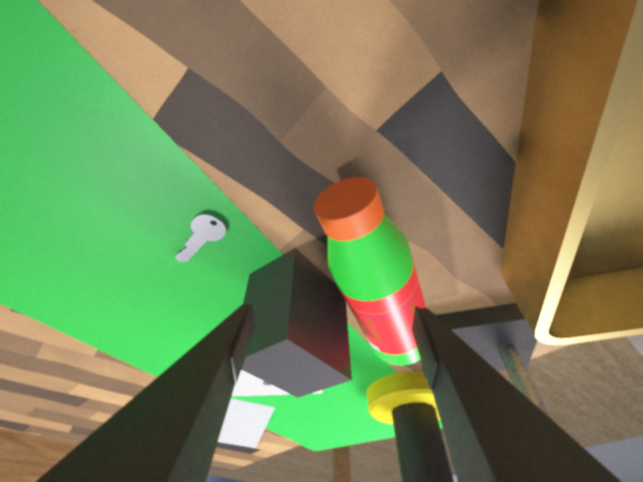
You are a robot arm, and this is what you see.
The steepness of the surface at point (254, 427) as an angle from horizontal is 33°.
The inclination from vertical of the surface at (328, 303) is 0°.
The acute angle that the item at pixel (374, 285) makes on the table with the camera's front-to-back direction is 21°.
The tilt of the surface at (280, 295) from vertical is 0°.
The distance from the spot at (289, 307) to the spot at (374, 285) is 1.7 inches.
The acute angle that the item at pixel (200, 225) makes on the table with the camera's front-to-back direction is 44°.
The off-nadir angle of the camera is 42°.
